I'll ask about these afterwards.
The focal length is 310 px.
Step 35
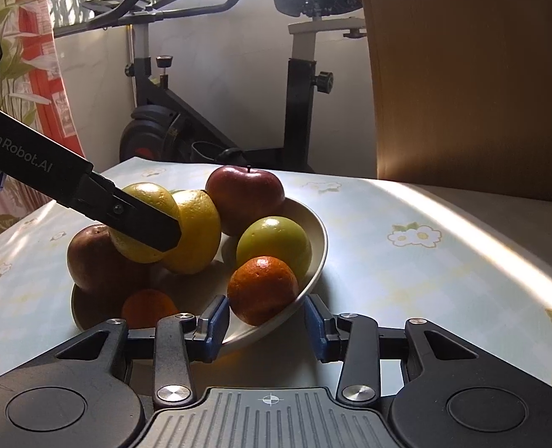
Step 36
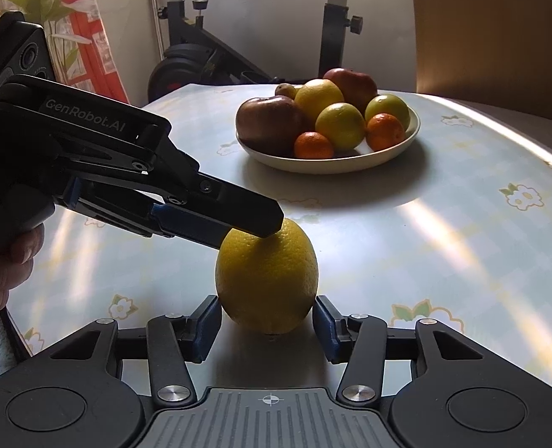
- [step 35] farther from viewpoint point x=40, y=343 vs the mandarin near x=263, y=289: Point x=40, y=343
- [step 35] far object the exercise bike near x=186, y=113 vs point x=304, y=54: The exercise bike near x=186, y=113
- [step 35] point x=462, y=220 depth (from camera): 24.9 cm
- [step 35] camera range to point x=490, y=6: 21.0 cm
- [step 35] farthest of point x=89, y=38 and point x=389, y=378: Point x=89, y=38
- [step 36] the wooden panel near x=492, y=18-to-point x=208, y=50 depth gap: 63.9 cm
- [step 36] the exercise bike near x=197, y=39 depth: 94.7 cm
